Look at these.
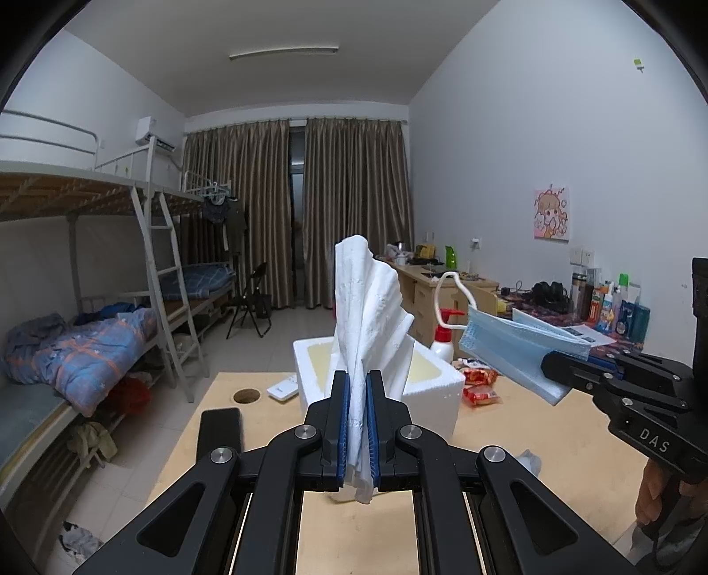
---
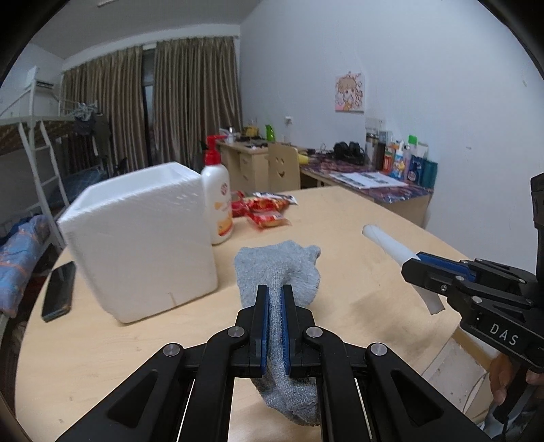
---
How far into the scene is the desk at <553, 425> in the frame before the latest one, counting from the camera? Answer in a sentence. The desk at <553, 425> in the frame before the latest one appears at a camera distance of 0.37 m.
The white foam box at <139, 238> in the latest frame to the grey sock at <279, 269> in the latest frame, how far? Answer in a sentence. The Euclidean distance from the white foam box at <139, 238> in the latest frame to the grey sock at <279, 269> in the latest frame measures 0.15 m.
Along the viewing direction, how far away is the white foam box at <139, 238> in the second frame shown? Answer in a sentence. Measured from the camera, the white foam box at <139, 238> in the second frame shown is 0.19 m away.
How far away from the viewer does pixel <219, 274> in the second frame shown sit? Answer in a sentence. From where the picture was taken, pixel <219, 274> in the second frame shown is about 0.31 m away.
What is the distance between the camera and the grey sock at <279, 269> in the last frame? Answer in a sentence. Relative to the camera, the grey sock at <279, 269> in the last frame sits at a depth of 0.14 m.
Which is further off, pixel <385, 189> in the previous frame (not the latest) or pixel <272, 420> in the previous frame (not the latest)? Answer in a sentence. In terms of distance to the camera, between pixel <385, 189> in the previous frame (not the latest) and pixel <272, 420> in the previous frame (not the latest) the larger belongs to pixel <385, 189> in the previous frame (not the latest).
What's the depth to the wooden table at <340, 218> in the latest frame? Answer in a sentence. Along the camera's viewing axis, the wooden table at <340, 218> in the latest frame is 0.49 m out.
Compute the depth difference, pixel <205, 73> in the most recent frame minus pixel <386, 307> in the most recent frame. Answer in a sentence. The camera's distance to pixel <205, 73> in the most recent frame is greater than its distance to pixel <386, 307> in the most recent frame by 2.29 m.
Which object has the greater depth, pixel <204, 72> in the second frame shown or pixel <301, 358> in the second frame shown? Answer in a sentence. Between pixel <204, 72> in the second frame shown and pixel <301, 358> in the second frame shown, the more distant from the lens is pixel <204, 72> in the second frame shown.
